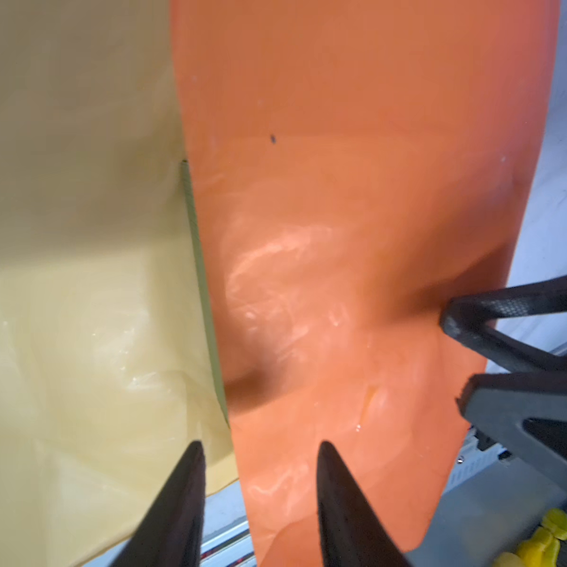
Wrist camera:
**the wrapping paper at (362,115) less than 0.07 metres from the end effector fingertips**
Nope.

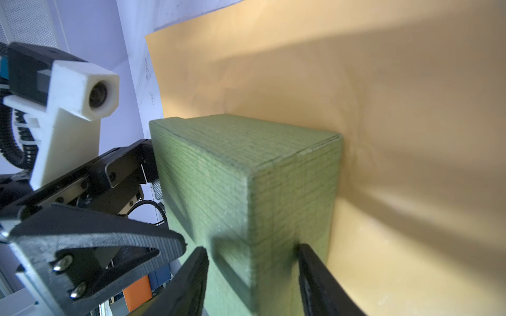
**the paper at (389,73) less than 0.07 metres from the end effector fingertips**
Nope.

